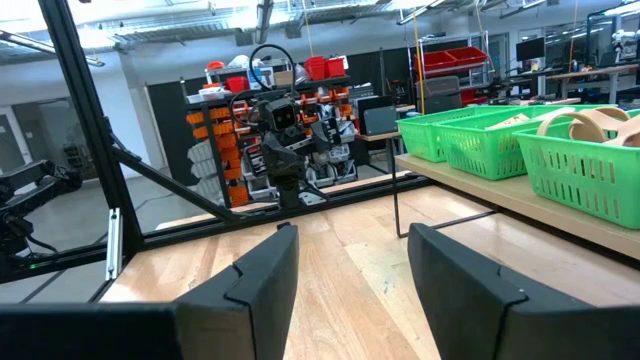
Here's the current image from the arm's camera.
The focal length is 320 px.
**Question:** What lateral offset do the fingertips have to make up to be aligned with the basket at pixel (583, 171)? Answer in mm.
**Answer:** 172 mm to the right

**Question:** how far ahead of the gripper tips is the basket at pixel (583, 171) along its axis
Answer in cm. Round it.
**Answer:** 12 cm

